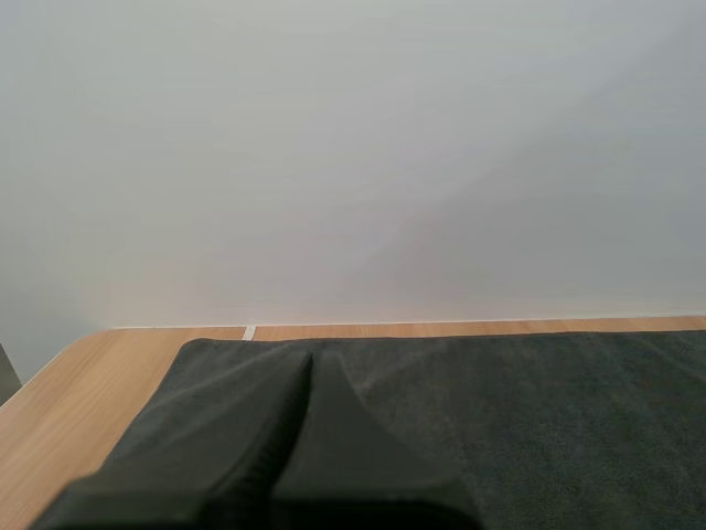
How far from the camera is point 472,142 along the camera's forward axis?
1.449ft

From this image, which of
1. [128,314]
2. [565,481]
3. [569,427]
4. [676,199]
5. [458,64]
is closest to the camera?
[565,481]

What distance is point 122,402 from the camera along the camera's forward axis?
0.418 metres

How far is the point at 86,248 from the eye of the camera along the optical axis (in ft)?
1.627

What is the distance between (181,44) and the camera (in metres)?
0.403

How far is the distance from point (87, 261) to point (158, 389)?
191 millimetres

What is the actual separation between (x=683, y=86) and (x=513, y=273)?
24.7cm

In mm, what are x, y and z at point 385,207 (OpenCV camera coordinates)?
(28, -61, 472)

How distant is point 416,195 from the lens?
0.467 metres

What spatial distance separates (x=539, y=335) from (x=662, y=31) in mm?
325

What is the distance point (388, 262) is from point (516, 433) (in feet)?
0.736

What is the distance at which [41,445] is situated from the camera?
14.60 inches

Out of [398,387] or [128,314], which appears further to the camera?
[128,314]

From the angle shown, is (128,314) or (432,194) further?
(128,314)

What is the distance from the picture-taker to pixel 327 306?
52.6 cm

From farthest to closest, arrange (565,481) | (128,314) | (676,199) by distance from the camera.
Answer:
(128,314), (676,199), (565,481)

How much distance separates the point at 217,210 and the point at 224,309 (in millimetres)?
129

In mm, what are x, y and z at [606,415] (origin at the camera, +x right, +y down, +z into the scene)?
(220, 137, 379)

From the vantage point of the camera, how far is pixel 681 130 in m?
0.435

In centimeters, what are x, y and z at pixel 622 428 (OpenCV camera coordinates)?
(22.6, 14.4, 36.5)

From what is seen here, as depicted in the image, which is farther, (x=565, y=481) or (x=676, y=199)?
(x=676, y=199)

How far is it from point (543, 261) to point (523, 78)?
0.204m

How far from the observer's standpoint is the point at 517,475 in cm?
32.6
